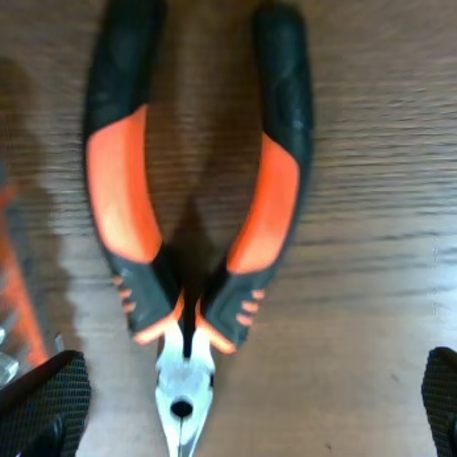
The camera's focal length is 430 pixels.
Where does the orange-handled pliers sit, left or right, with respect to the gripper?
Answer:
left
My hand camera: how far up or down to the orange-handled pliers from my aim? I need it in millimeters.
Answer:
up: 9 mm
Would the orange-handled pliers remain out ahead of the end effector after it moves 50 mm forward? (yes/no)
Answer:
no
